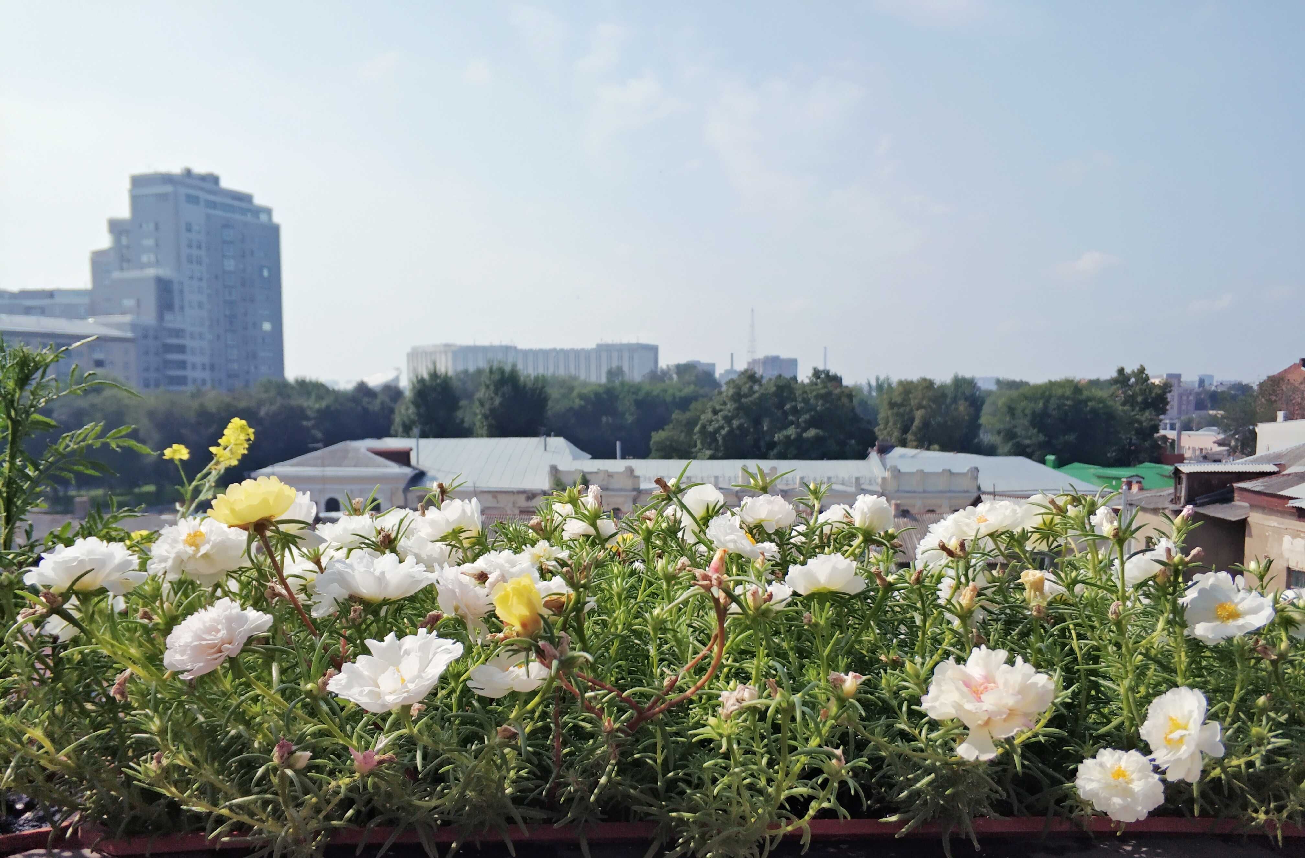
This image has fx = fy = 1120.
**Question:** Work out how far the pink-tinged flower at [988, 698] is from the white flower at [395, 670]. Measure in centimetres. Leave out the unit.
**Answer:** 21.4

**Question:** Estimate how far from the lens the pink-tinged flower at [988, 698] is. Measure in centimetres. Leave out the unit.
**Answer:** 40.3

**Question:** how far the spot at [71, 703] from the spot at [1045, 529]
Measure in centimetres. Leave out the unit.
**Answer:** 36.9

